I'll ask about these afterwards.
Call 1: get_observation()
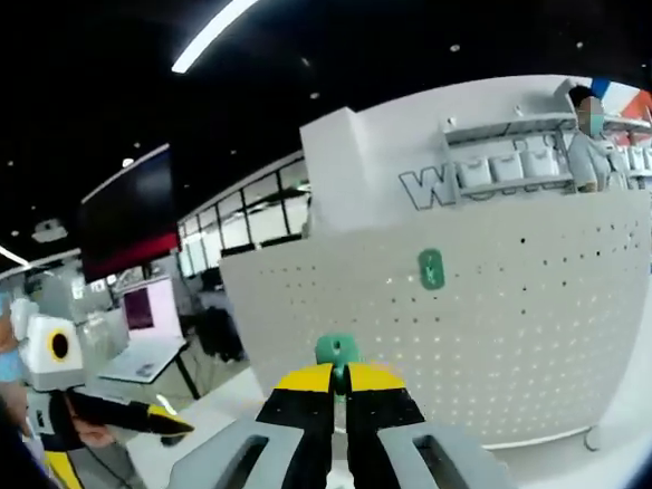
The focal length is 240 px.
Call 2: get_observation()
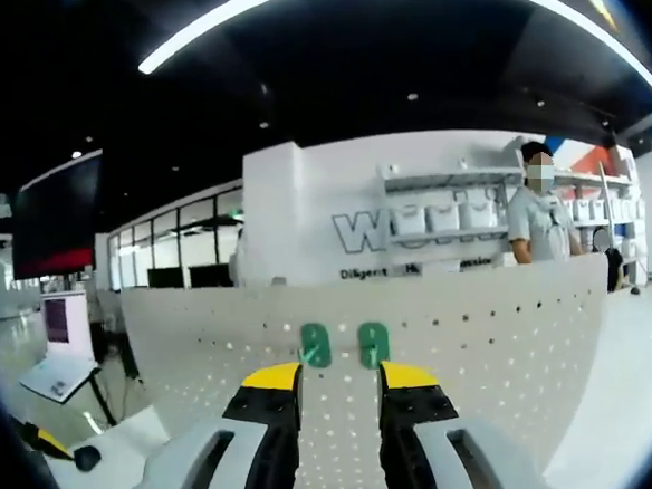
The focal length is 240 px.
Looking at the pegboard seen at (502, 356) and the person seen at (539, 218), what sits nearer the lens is the pegboard.
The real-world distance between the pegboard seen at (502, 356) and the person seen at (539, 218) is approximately 128 centimeters.
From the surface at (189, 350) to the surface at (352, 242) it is 249 centimeters.
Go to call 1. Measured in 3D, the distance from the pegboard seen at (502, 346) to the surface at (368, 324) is 17 centimeters.
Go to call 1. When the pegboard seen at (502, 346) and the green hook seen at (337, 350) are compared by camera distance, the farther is the pegboard.
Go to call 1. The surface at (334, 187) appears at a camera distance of 276 centimeters.
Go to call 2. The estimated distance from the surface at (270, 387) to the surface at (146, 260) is 563 centimeters.
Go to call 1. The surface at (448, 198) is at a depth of 232 centimeters.
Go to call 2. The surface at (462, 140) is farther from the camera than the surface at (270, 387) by 225 centimeters.
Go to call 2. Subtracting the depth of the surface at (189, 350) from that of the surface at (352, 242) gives 244 centimeters.
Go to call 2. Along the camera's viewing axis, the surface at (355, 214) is 268 centimeters out.
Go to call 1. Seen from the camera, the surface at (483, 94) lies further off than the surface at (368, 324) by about 154 centimeters.
